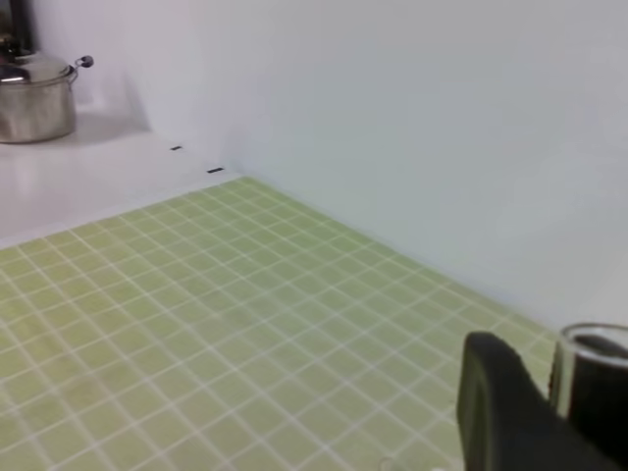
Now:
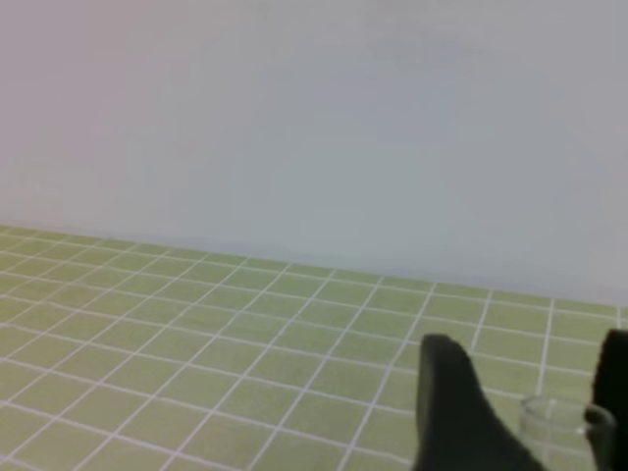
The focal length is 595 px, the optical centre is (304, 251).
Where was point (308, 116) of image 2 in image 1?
[526, 203]
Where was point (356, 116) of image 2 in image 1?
[562, 215]
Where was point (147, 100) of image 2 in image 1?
[412, 153]
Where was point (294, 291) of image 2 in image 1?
[477, 321]
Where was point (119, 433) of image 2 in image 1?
[351, 383]
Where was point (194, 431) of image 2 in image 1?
[394, 398]
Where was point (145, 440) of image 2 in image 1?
[365, 393]
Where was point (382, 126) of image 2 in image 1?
[580, 228]
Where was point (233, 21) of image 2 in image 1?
[491, 124]
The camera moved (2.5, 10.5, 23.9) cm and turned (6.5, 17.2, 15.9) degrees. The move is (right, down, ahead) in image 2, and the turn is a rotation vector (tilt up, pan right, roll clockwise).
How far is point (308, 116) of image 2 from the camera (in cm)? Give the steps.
Same point in image 1: (526, 203)
Lens distortion: small
Without the rotation = (526, 203) rotated by (-6.5, -17.2, -15.9) degrees = (328, 240)
Parallax in y = 240 - 116 = 124 px
Pixels from centre = 240 - 251 = -11 px
Depth = (focal length × move down - pixels from centre × move ahead) / parallax = (595 × 10.5 - (-11) × 23.9) / 124 = (6247.5 - (-262.9)) / 124 = 6510.4 / 124 = 52.5 cm
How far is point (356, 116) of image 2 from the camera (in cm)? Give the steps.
Same point in image 1: (562, 215)
Lens distortion: small
Without the rotation = (562, 215) rotated by (-6.5, -17.2, -15.9) degrees = (361, 242)
Parallax in y = 242 - 116 = 126 px
Pixels from centre = 242 - 251 = -9 px
Depth = (focal length × move down - pixels from centre × move ahead) / parallax = (595 × 10.5 - (-9) × 23.9) / 126 = (6247.5 - (-215.1)) / 126 = 6462.6 / 126 = 51.3 cm
